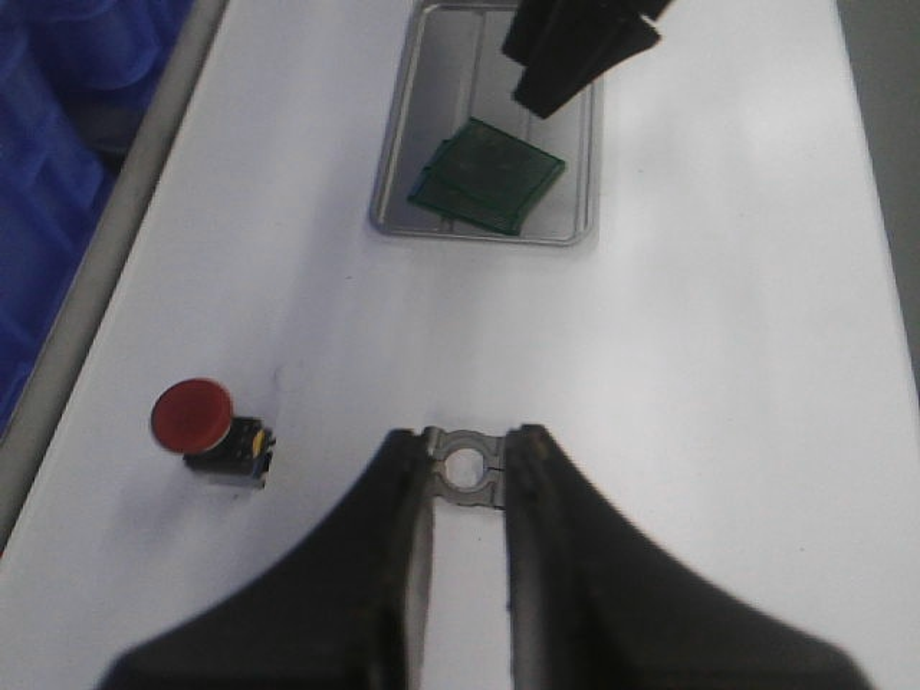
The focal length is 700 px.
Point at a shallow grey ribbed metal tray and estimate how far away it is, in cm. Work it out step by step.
Position in the image: (457, 78)
Opposite edges: (391, 113), (600, 127)
Apparent size = √((600 − 391)² + (127 − 113)²) = 209 px
Actual size ≈ 15.0 cm
Distance = focal length × actual size ÷ apparent size = 700 × 15.0 ÷ 209 = 50.2 cm
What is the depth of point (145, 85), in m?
0.504
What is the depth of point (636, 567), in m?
0.076
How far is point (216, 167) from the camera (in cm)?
50.8
